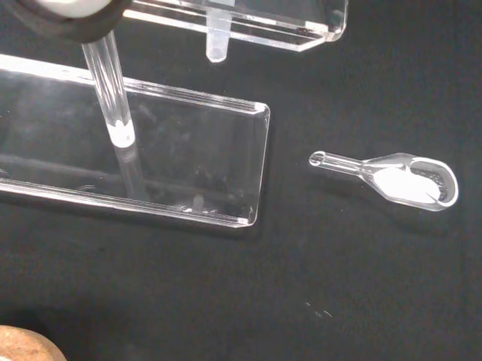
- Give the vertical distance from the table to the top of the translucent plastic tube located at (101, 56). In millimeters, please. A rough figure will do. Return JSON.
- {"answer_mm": 113}
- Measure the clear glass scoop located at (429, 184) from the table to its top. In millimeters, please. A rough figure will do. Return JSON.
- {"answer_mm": 27}
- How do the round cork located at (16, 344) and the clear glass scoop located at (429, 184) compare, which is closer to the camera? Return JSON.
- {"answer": "round cork"}
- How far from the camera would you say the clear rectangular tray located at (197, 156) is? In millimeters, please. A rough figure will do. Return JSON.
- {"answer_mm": 325}
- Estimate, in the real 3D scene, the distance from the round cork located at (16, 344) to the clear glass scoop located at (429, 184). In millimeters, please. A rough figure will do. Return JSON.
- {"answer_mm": 278}
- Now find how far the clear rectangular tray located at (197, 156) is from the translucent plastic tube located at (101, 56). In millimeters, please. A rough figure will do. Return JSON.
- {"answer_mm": 115}
